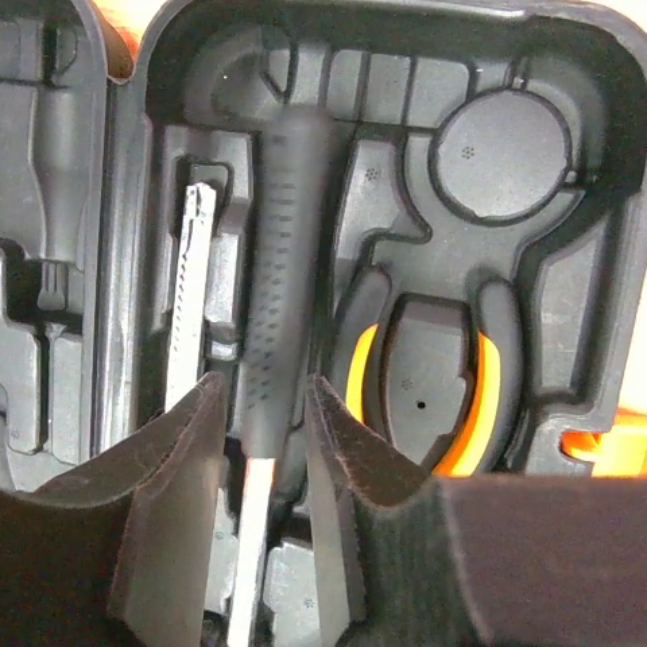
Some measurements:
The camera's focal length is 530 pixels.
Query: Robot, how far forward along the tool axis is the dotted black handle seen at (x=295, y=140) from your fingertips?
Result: 5.1 centimeters
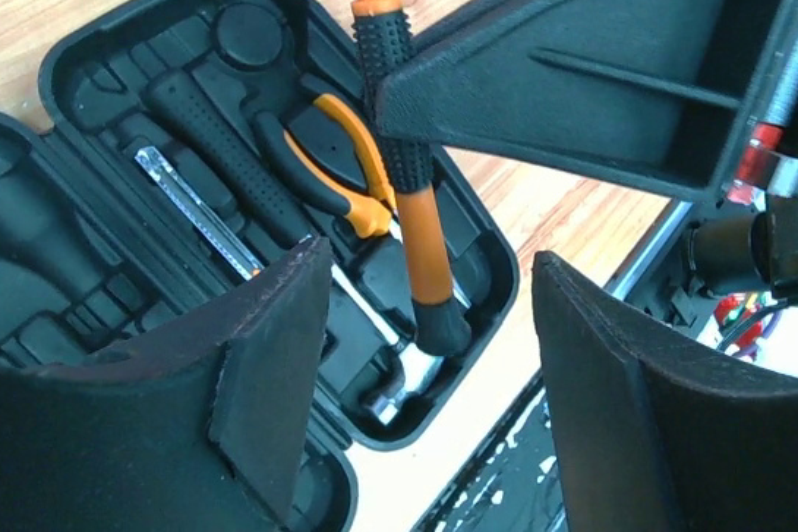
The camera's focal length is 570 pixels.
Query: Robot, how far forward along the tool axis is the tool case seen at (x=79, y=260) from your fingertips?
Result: 4.8 centimeters
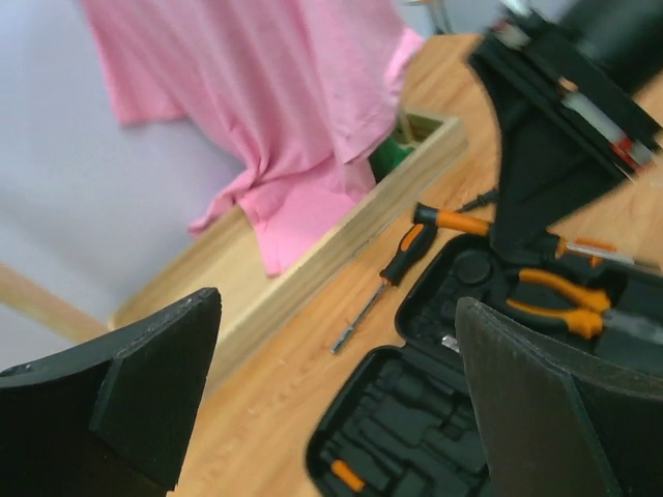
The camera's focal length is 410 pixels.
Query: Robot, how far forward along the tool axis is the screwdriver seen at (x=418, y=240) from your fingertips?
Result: 23.3 centimeters
